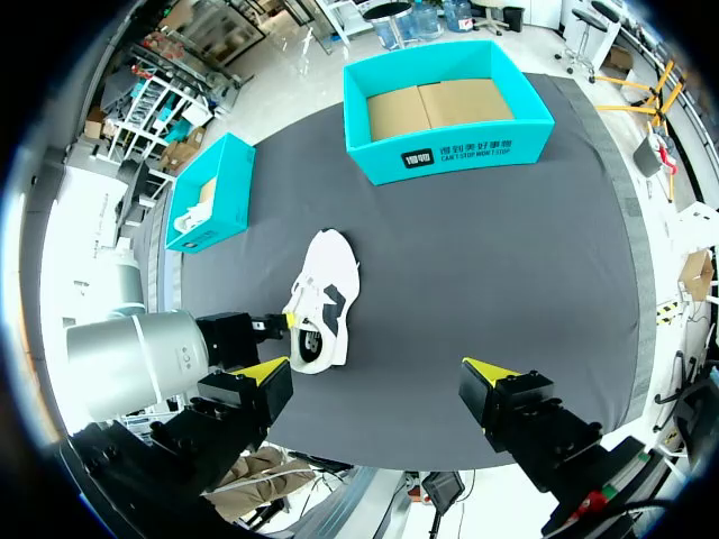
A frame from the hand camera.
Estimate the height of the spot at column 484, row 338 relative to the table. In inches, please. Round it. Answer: 0
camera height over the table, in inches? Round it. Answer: 18
